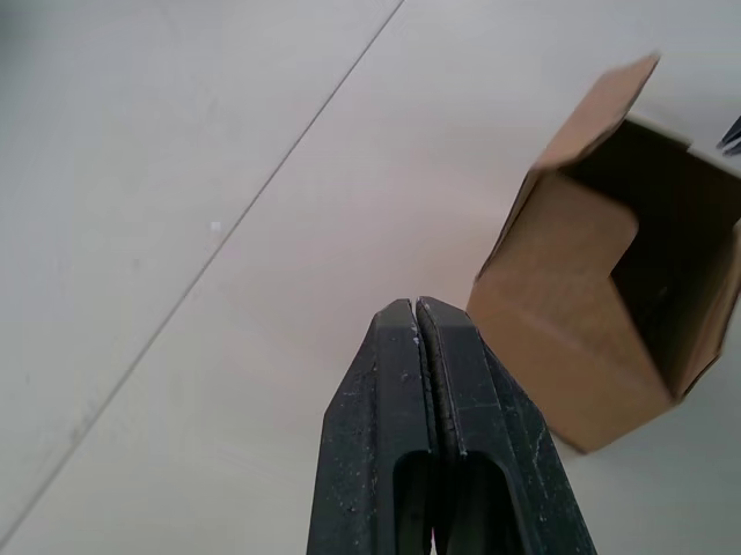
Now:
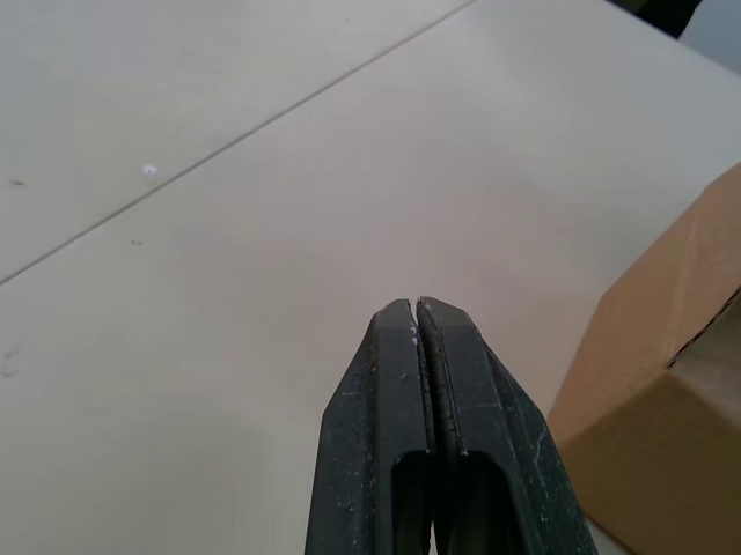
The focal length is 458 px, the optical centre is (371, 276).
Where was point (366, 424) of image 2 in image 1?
on the gripper
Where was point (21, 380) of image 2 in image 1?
[175, 384]
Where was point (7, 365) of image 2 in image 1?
[163, 376]
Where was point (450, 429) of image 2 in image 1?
on the gripper
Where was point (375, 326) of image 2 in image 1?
on the gripper
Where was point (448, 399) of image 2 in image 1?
on the gripper
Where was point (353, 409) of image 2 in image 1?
on the gripper
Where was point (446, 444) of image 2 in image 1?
on the gripper
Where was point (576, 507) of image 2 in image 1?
on the gripper
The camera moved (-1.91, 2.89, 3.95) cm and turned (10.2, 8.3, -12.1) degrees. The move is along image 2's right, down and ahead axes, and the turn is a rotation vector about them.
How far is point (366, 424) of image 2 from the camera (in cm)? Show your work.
In image 1: it moves with the camera, so can't triangulate
Depth by eye: about 6.2 cm
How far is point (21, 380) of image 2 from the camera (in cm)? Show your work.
In image 1: (175, 384)
Lens distortion: small
With the camera's turn undone = (175, 384) rotated by (-10.2, -8.3, 12.1) degrees = (46, 429)
Parallax in y = 429 - 380 = 49 px
Pixels from centre = 429 - 276 = 153 px
Depth = (focal length * move down - pixels from centre * move ahead) / parallax = (458 * 2.89 - 153 * 3.95) / 49 = (1323.62 - 604.35) / 49 = 719.27 / 49 = 14.7 cm
